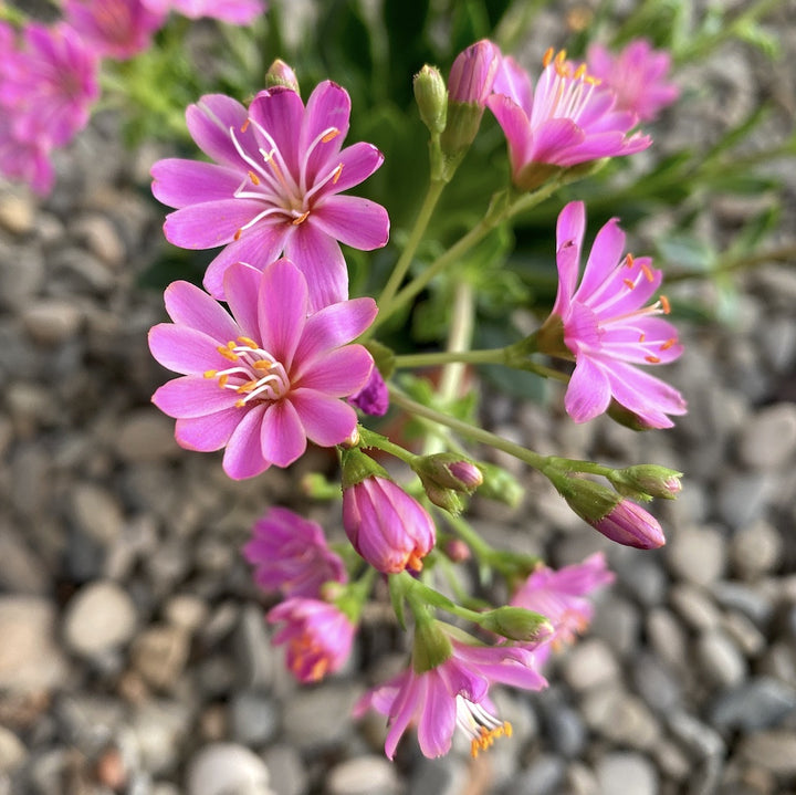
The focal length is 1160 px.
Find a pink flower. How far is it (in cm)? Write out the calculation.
Pixel: (273, 187)
Endpoints: (156, 163), (388, 220)
Apparent size = sqrt((388 - 156)^2 + (220 - 163)^2) = 239 px
True size: about 2.8 cm
Depth = focal length * true size / apparent size = 1160 * 2.8 / 239 = 13.6 cm
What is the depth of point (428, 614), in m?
0.145
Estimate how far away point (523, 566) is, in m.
0.167
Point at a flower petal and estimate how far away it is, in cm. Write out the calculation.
Pixel: (282, 310)
Endpoints: (283, 259), (284, 367)
Apparent size = sqrt((284 - 283)^2 + (367 - 259)^2) = 108 px
True size: about 1.2 cm
Depth = focal length * true size / apparent size = 1160 * 1.2 / 108 = 12.9 cm
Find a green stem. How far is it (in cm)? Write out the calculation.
Pixel: (470, 431)
Endpoints: (390, 395), (548, 466)
Apparent size = sqrt((548 - 390)^2 + (466 - 395)^2) = 173 px
True size: about 2.1 cm
Depth = focal length * true size / apparent size = 1160 * 2.1 / 173 = 14.1 cm
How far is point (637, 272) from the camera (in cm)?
15.0
